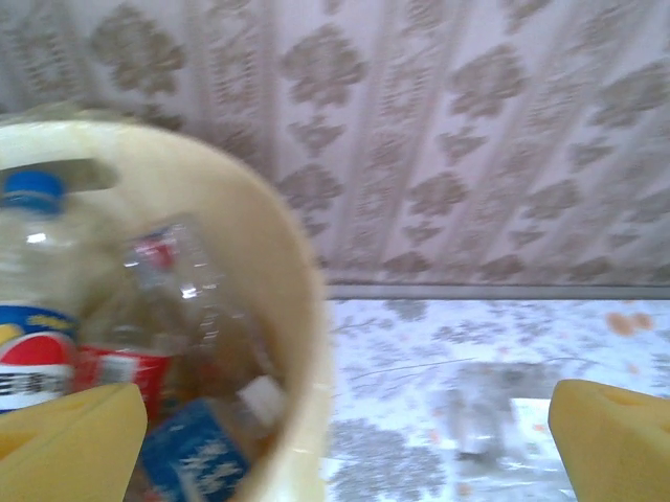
If the goal is to get the blue cap at x=34, y=192 farther from the photo's vertical midline, should I tap its right or left side?
(a) right (b) left
Answer: a
Would you agree or disagree that, from the camera's view, the blue cap at x=34, y=192 is not on the gripper's left?
(a) agree (b) disagree
Answer: b
